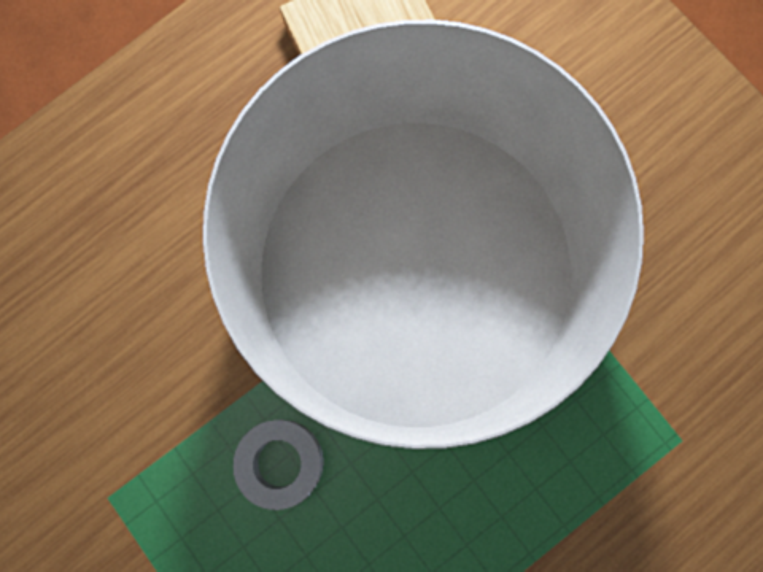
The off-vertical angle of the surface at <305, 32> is 90°.
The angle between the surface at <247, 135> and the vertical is 1°.
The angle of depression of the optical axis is 81°.
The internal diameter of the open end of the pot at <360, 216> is 0.229 m.
